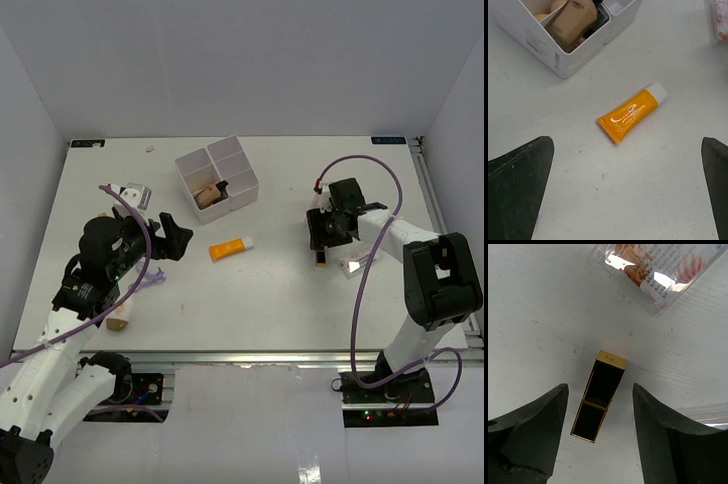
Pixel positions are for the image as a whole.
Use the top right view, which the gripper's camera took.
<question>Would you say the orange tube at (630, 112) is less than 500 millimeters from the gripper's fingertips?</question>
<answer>yep</answer>
